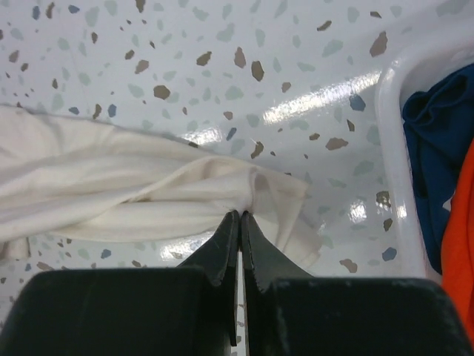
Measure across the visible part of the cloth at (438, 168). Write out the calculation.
Physical size ≈ 15.1 cm
Endpoints: (438, 83), (438, 271)
Size in the image = 271 - 83 = 188 px
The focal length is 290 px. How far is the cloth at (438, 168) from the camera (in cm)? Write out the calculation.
Depth = focal length × physical size / size in the image = 290 × 15.1 / 188 = 23.3 cm
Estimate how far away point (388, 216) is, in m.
0.29
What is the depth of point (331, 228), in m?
0.30
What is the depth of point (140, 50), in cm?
32.8
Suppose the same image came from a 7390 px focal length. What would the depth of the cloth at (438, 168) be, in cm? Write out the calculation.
Depth = focal length × physical size / size in the image = 7390 × 15.1 / 188 = 593.6 cm
